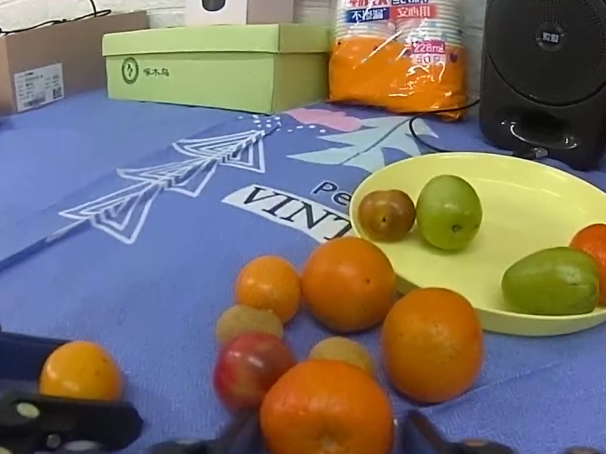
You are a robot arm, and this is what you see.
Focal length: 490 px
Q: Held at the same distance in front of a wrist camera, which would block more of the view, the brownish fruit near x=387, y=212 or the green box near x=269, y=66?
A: the green box
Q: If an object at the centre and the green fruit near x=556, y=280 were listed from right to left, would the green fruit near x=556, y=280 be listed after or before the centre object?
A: before
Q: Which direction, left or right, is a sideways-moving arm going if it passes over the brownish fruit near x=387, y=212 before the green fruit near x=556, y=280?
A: right
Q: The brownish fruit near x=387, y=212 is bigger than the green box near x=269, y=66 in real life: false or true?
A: false
